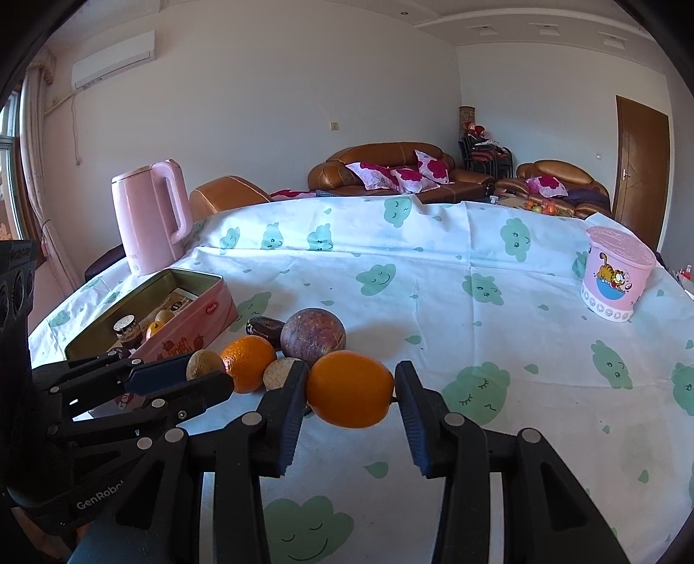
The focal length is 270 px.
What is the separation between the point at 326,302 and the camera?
0.281m

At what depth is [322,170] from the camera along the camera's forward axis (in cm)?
230.0

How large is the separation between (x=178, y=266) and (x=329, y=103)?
8.727ft

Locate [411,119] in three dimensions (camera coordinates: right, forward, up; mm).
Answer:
(805, 2842, 2336)

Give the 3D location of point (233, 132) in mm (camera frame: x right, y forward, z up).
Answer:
(-1021, 1837, 1462)

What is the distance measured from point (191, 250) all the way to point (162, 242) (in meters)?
0.068

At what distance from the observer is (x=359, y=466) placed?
0.445 feet

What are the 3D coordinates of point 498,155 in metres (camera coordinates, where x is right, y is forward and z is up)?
(2.030, 2.851, 1.973)

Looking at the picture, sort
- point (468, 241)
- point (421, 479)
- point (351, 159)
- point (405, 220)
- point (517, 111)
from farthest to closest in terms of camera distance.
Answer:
point (517, 111), point (351, 159), point (405, 220), point (468, 241), point (421, 479)

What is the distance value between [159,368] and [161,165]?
0.437m

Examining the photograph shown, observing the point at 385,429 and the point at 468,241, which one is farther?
the point at 468,241

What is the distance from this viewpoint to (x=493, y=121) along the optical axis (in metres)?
2.982

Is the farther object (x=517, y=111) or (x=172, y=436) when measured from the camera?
(x=517, y=111)

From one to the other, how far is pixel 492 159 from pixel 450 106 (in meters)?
1.169

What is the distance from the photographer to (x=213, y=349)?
0.766ft

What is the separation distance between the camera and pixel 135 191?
0.352 meters

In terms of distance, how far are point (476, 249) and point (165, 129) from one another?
2436mm

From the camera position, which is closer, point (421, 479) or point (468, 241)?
point (421, 479)

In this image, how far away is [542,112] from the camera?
2.270 metres

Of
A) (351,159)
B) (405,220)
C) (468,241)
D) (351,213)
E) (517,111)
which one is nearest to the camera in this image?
(468,241)

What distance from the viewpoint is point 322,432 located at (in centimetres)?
15.8

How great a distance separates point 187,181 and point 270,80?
1220 millimetres

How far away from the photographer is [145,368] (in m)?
0.117
